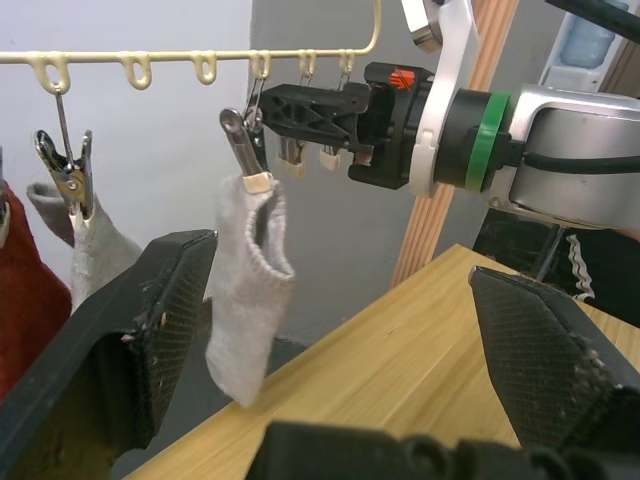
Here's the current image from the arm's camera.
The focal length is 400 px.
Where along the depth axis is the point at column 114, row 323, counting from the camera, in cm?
6.1
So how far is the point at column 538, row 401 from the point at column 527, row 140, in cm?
13.2
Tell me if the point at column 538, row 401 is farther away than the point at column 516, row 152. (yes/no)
no
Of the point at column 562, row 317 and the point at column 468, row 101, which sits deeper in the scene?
point at column 468, row 101
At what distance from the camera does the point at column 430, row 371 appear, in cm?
39.8
